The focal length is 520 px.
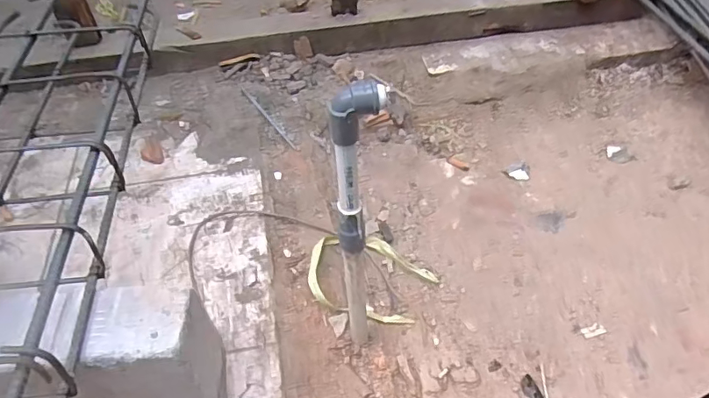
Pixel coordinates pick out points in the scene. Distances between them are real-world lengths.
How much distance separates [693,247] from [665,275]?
0.288 feet

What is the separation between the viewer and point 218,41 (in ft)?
3.99

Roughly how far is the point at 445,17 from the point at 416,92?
0.20 meters

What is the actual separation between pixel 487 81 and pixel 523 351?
25.34 inches

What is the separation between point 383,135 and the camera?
118.6cm

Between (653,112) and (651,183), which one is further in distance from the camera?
(653,112)

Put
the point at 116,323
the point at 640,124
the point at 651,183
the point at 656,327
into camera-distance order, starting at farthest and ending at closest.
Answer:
the point at 640,124
the point at 651,183
the point at 656,327
the point at 116,323

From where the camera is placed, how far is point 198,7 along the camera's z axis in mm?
1487

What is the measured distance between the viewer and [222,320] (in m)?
0.81

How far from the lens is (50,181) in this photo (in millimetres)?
1044

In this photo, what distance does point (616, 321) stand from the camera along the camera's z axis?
849mm

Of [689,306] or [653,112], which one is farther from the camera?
[653,112]

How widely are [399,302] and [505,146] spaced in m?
0.47

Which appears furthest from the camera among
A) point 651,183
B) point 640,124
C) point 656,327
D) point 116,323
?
point 640,124

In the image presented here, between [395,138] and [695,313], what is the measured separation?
0.66 metres

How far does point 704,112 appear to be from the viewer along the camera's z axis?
1.17m

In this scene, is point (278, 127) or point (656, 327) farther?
point (278, 127)

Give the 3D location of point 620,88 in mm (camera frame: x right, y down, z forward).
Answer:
(638, -266, 1249)

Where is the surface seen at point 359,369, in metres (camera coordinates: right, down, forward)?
(0.007, 0.255, 0.779)

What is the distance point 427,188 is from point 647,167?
1.502ft

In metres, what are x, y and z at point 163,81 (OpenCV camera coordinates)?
(-0.454, -0.279, 1.240)

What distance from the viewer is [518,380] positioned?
2.597ft

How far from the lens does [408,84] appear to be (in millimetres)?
1237
